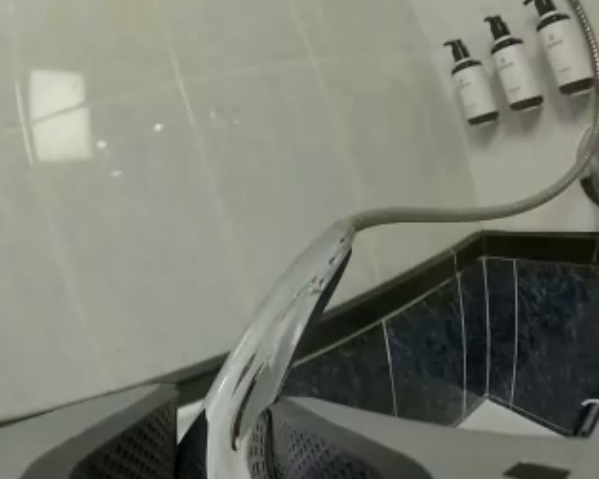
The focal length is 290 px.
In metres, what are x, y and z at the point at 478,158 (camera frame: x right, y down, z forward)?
(0.401, -0.173, 0.610)

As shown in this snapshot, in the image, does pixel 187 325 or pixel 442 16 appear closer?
pixel 187 325

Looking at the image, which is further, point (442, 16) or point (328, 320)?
point (442, 16)

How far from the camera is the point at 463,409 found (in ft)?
2.27

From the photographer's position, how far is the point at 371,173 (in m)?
0.51

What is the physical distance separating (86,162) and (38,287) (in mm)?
185

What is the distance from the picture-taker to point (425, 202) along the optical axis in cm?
57.0

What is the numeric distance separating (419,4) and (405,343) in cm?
73.3

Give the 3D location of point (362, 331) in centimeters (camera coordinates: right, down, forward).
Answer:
(11.4, 16.2, 50.8)

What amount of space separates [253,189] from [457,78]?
0.45m

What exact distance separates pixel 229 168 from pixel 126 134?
0.498 feet

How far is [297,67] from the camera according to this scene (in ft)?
1.45

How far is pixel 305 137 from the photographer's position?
17.57 inches

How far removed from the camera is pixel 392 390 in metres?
0.56

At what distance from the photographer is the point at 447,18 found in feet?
1.71

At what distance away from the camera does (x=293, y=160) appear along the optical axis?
43.7 centimetres

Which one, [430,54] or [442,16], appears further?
[430,54]

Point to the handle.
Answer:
(274, 324)
